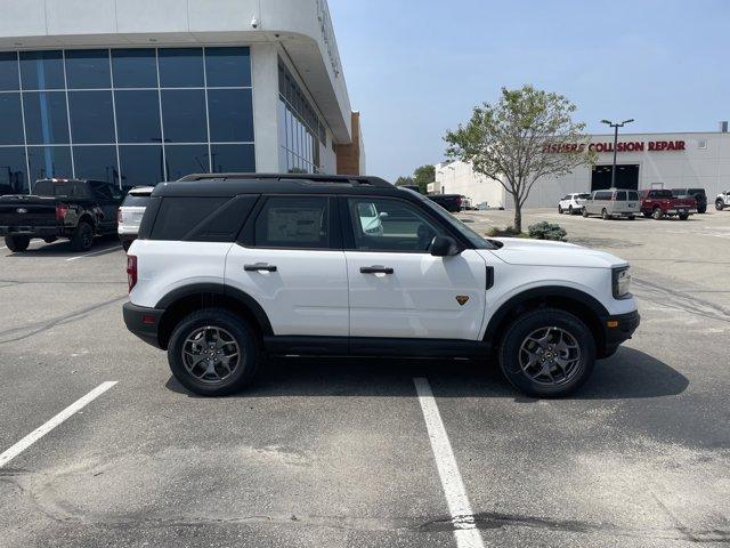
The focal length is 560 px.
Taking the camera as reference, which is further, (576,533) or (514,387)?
(514,387)

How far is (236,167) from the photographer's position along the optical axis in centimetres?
2003

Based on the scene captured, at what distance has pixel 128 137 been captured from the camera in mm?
19906

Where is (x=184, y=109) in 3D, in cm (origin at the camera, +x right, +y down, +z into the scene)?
(-643, -586, 1977)

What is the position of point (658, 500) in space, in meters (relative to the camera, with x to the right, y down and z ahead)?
(1.70, 1.31, 3.21)

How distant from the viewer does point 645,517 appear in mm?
3045

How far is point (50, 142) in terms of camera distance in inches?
794

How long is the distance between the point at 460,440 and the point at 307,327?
62.1 inches

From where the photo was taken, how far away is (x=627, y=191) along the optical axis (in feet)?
113

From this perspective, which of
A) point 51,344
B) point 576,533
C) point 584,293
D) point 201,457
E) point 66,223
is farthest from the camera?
point 66,223

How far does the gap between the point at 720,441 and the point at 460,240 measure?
2.38 m

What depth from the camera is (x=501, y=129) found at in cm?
1894

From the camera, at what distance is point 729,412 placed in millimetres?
4449

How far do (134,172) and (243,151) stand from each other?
13.3 feet

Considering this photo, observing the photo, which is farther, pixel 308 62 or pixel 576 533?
pixel 308 62

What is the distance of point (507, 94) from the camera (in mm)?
18562

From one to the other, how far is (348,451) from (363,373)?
5.28 feet

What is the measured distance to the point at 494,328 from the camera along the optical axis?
4.66m

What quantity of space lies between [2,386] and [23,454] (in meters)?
1.70

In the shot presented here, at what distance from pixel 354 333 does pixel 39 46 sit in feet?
67.0

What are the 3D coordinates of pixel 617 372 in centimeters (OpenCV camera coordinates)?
(249, 97, 547)

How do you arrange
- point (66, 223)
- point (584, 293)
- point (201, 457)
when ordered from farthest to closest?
point (66, 223)
point (584, 293)
point (201, 457)

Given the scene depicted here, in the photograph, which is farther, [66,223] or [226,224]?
[66,223]
